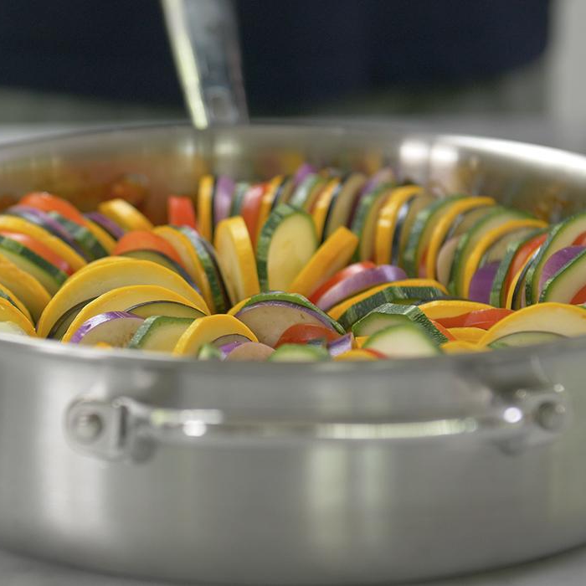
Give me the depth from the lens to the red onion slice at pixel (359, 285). It's about 23.0 inches away.
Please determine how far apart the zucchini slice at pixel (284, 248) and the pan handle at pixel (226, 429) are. They're about 7.9 inches apart.
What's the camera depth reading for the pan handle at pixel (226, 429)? Estimated at 16.6 inches.
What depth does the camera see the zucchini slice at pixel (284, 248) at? I'd say 24.2 inches.
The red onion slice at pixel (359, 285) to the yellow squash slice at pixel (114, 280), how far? Around 3.5 inches.
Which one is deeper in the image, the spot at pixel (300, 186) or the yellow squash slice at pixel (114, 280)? The more distant is the spot at pixel (300, 186).
